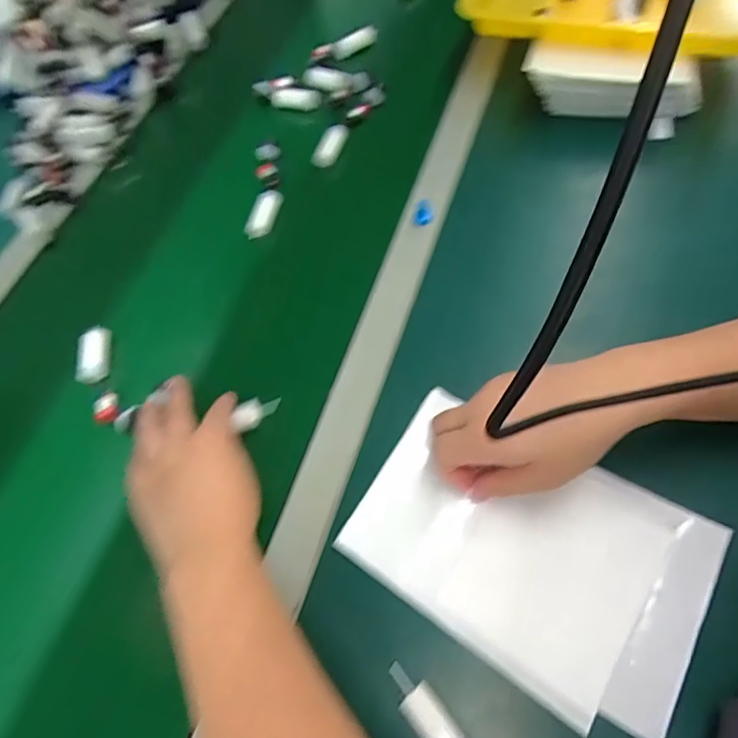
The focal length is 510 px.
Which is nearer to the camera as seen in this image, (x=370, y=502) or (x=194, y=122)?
(x=370, y=502)

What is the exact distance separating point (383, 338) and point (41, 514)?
1.342 feet

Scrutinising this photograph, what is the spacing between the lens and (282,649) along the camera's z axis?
0.950 ft

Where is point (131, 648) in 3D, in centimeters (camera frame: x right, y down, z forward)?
(-23.5, 27.6, 50.8)

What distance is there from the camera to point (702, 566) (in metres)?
0.355

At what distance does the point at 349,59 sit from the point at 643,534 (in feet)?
2.270

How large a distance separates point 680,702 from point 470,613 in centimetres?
13.4

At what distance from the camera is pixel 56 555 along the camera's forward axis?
53.0cm

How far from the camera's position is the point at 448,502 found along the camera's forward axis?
1.299ft

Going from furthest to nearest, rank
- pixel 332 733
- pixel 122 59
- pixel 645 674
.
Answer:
pixel 122 59, pixel 645 674, pixel 332 733

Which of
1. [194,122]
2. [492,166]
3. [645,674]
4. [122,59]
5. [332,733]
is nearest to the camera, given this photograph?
[332,733]

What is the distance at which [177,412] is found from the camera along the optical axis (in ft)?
1.369

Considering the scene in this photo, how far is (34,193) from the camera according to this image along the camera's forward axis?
63.5 centimetres

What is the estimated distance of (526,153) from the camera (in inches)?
21.81

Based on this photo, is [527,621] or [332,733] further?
[527,621]

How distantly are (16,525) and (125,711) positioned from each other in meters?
0.218

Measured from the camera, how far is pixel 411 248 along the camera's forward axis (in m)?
0.557

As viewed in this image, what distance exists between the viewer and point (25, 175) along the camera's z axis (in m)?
0.651

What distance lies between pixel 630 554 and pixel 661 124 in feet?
1.556

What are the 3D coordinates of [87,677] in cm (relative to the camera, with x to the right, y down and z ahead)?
(-26.2, 28.7, 47.8)

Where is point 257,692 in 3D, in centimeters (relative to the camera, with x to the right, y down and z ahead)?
(-5.9, 17.0, 27.0)

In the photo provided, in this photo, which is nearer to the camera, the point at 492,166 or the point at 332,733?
the point at 332,733

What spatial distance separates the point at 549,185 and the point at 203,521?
1.554 feet
